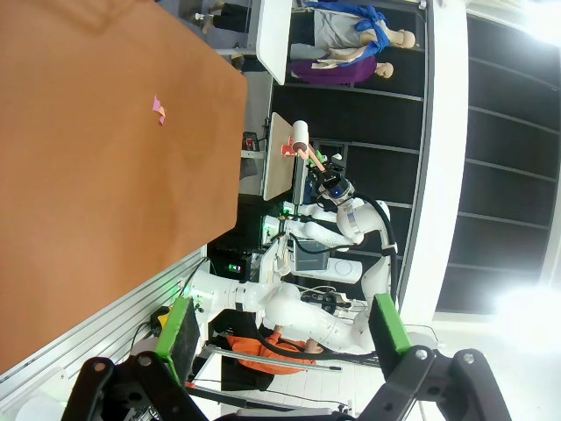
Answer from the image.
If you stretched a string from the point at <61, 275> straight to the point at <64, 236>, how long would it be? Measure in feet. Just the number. 0.2
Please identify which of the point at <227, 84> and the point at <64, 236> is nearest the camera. point at <64, 236>
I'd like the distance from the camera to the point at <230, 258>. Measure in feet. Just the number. 7.9
